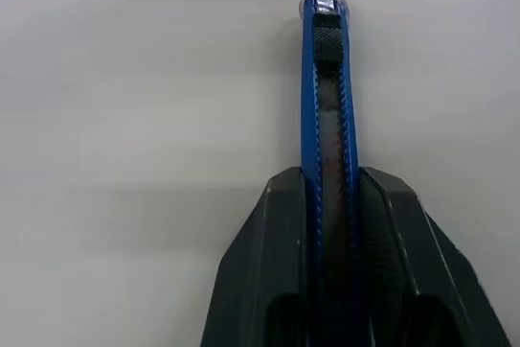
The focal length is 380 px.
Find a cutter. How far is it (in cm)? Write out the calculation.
Pixel: (328, 116)
Endpoints: (305, 179), (359, 175)
Span in pixels = √((359 - 305)² + (179 - 175)²) = 54 px
Real span ≈ 1.3 cm
Distance = focal length × real span / span in pixels = 380 × 1.3 / 54 = 9.1 cm
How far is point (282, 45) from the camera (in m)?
0.125
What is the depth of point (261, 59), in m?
0.122
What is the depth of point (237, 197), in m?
0.101
